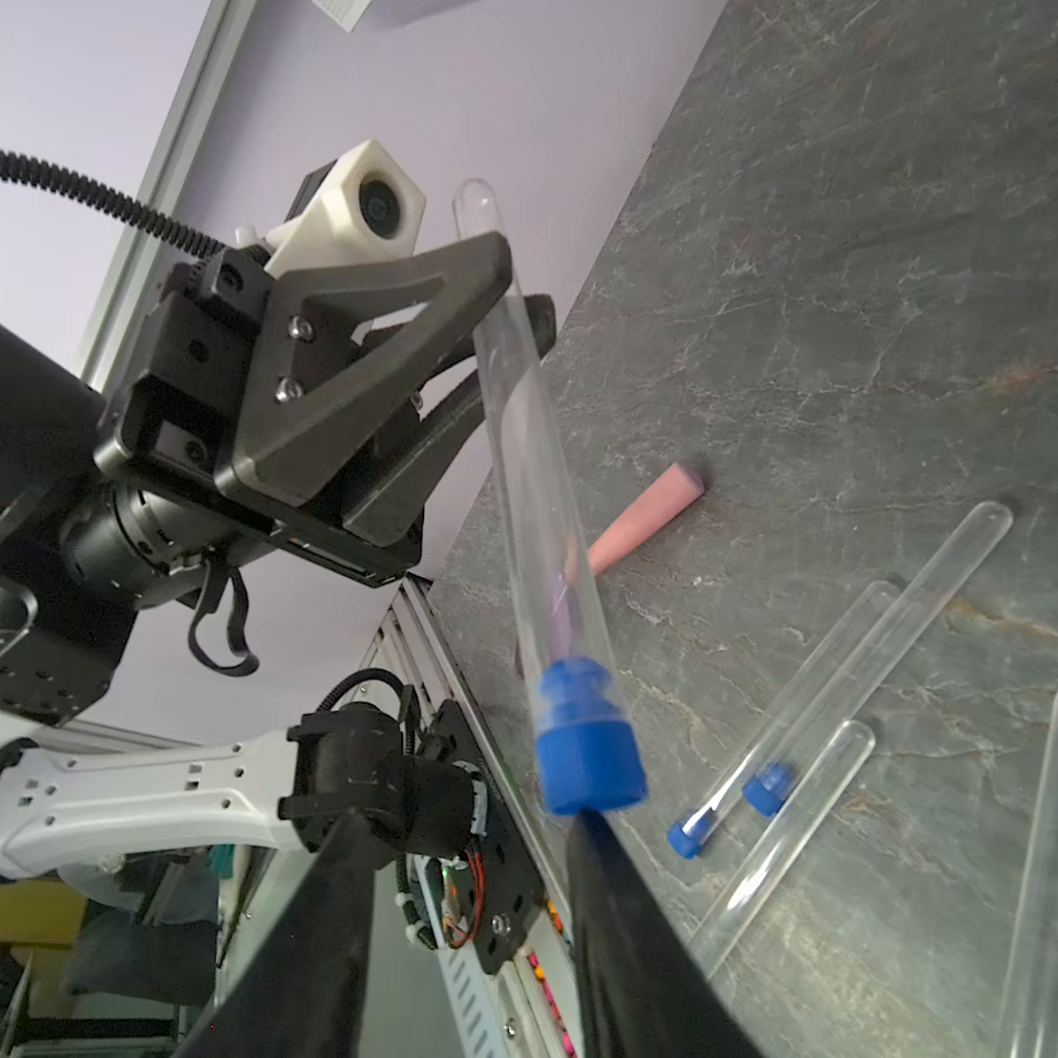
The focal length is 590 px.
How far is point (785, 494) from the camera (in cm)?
33.1
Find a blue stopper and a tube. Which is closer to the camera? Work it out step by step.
Blue stopper: at (588, 747), depth ≈ 8.8 cm
Tube: at (829, 655), depth ≈ 27.7 cm
Comparison: 8.8 < 27.7
Closer: blue stopper
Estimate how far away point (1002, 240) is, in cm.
28.0
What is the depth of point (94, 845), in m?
0.37
